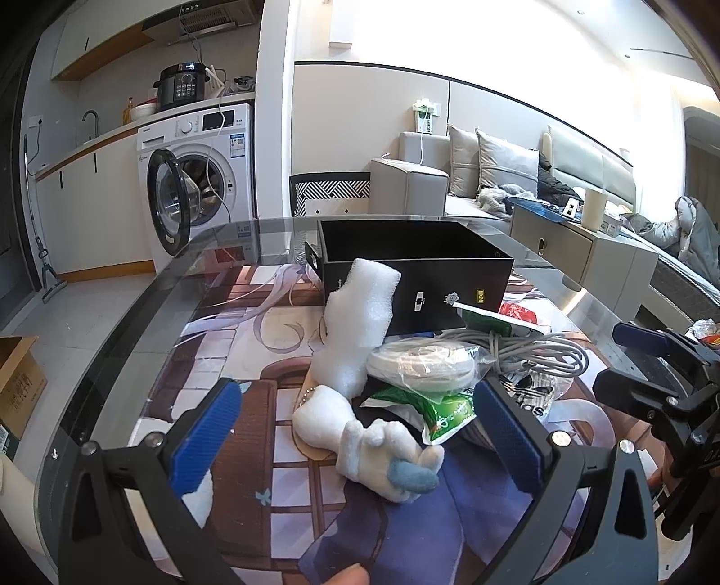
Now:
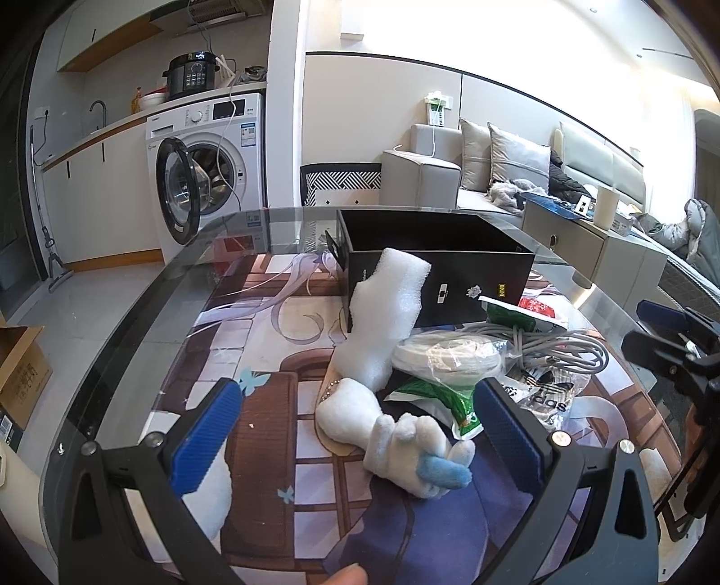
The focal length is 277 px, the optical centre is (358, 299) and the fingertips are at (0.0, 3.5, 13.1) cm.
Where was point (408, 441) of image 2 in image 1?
[377, 446]
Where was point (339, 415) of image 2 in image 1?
[313, 421]
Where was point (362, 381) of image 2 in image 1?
[336, 388]
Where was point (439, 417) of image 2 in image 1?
[412, 422]
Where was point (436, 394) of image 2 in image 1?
[409, 400]
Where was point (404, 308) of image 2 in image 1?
[374, 317]
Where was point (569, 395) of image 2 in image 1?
[548, 399]
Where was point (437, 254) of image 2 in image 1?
[412, 262]
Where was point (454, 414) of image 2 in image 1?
[425, 420]
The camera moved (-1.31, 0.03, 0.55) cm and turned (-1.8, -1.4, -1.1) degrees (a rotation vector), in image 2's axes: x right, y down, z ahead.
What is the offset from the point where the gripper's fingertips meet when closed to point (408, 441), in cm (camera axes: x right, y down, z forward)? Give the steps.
Same point in image 1: (377, 446)
Lens distortion: too large to triangulate
Depth ≈ 12.0 cm
Right of the camera ≈ 2.4 cm
Down from the camera ≈ 6.9 cm
Offset = (right, down, depth) − fingertips = (2.4, 6.9, 12.0) − (0.0, 3.5, 13.1) = (2.4, 3.4, -1.1) cm
If I closed now, would that point be between the fingertips? no
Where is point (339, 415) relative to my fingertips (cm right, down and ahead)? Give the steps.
Same point in image 1: (313, 421)
Lens distortion: too large to triangulate
Depth ≈ 14.6 cm
Right of the camera ≈ -1.0 cm
Down from the camera ≈ 6.5 cm
Offset = (right, down, depth) − fingertips = (-1.0, 6.5, 14.6) − (0.0, 3.5, 13.1) = (-1.0, 3.0, 1.5) cm
If I closed now, would that point be between the fingertips? no
